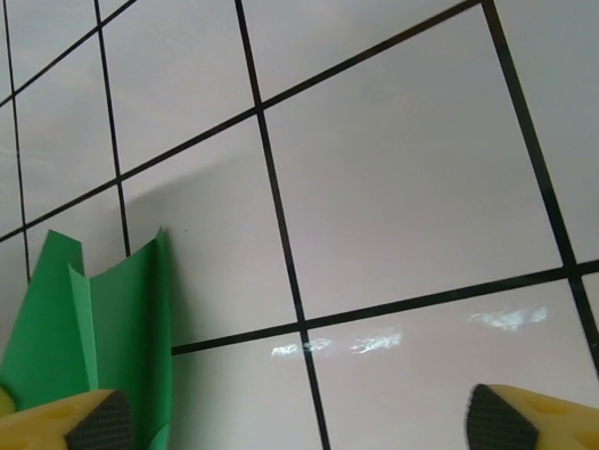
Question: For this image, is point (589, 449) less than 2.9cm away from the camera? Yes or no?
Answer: no

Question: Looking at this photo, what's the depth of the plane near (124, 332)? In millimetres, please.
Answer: Around 192mm.

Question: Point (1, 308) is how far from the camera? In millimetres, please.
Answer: Looks like 306mm.

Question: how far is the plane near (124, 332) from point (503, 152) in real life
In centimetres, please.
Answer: Somewhere around 16.6cm.

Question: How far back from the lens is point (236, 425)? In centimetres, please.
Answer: I'd say 19.9cm.

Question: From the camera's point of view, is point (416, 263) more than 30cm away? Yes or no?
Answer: no

